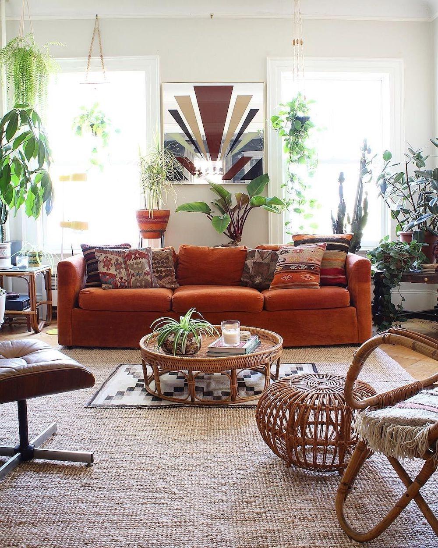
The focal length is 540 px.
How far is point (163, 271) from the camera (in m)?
4.590
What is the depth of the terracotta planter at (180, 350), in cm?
301.4
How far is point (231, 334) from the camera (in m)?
3.057
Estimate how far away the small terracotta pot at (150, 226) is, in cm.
509.8
